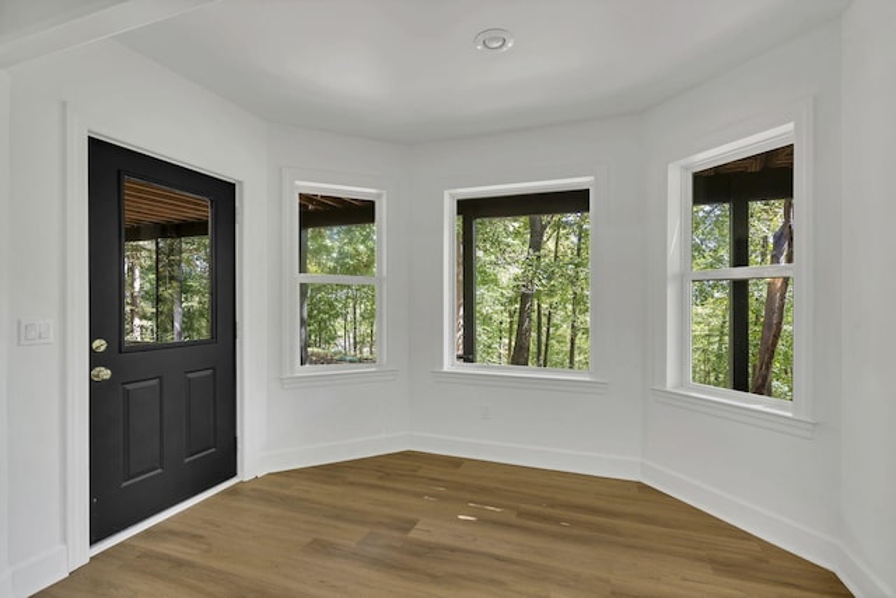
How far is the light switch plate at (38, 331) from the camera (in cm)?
200.8
